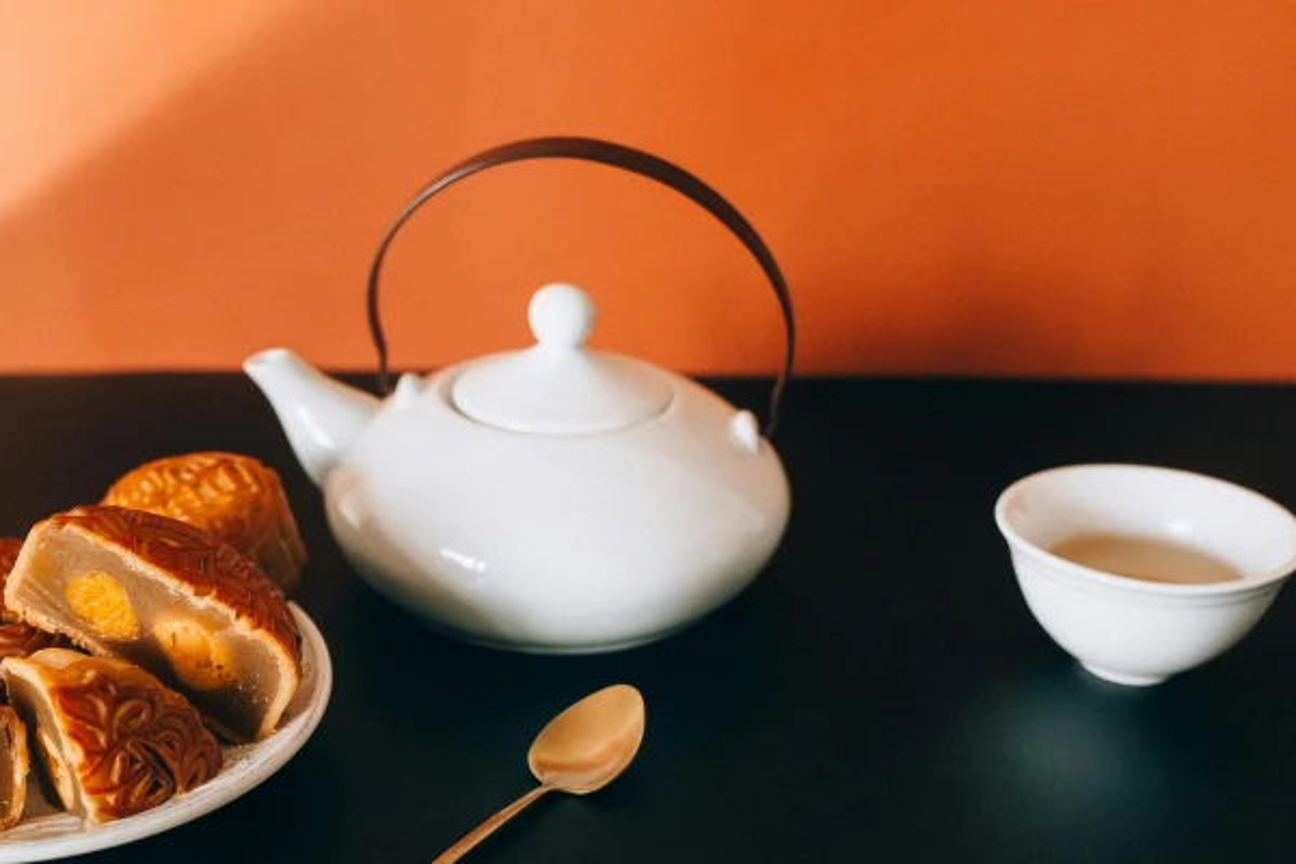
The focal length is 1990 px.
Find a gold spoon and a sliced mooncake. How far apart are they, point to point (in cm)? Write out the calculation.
Gold spoon: pixel (556, 767), depth ≈ 58.8 cm
Sliced mooncake: pixel (165, 610), depth ≈ 56.8 cm
Gap in the image plane ≈ 12.1 cm
Depth gap = 58.8 − 56.8 = 2.0 cm
Straight-line distance = √(gap in the image plane² + depth gap²) = √(12.1² + 2.0²) = 12.3 cm
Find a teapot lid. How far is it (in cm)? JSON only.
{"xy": [562, 376], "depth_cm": 64.5}
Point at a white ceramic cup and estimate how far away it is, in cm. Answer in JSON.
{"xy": [1143, 605], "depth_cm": 59.6}
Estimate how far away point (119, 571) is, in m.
0.565
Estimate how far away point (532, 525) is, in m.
0.617
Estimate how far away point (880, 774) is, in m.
0.595
